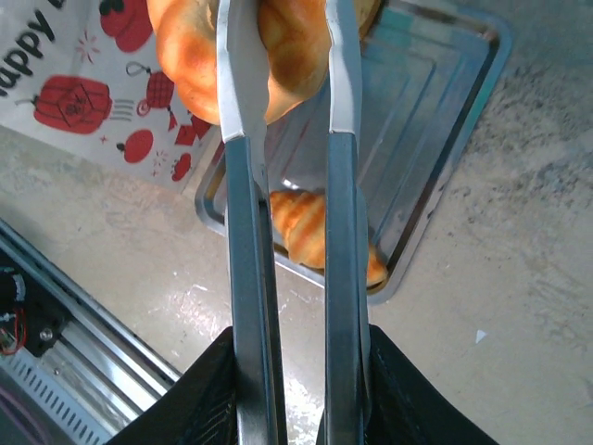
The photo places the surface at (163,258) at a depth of 45.5 cm.
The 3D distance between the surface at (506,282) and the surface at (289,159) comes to 27.0 cm.
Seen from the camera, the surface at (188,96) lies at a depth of 17.3 cm.
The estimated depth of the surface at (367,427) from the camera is 8.0 cm.
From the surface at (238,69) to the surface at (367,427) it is 10.0 cm.
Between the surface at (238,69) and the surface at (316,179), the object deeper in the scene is the surface at (316,179).
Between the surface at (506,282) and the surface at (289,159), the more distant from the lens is the surface at (289,159).
